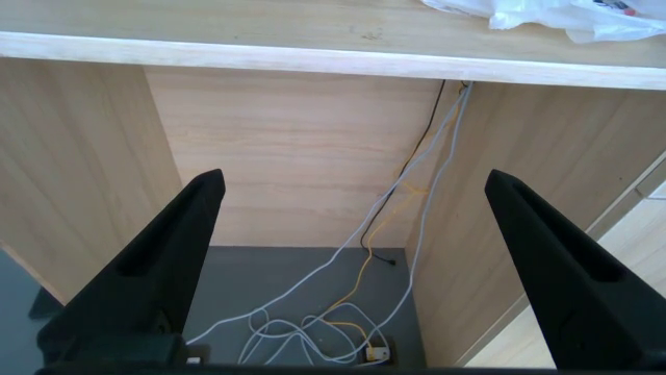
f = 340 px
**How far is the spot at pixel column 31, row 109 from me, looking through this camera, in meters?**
0.460

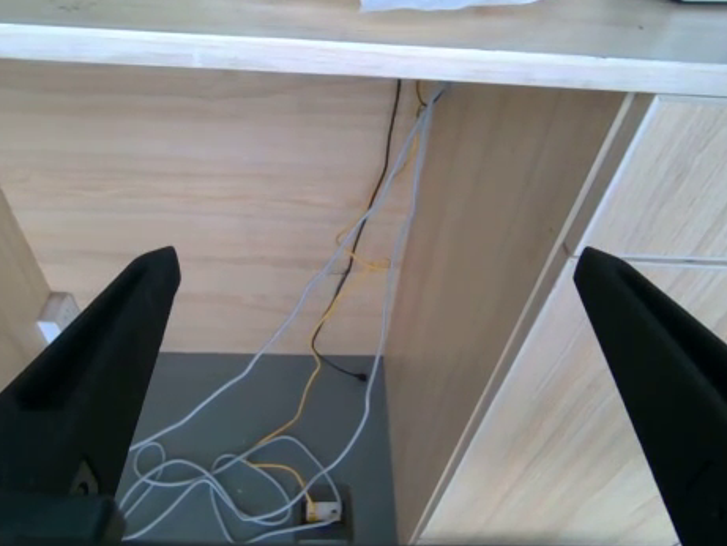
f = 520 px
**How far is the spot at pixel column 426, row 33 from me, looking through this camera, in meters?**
0.262

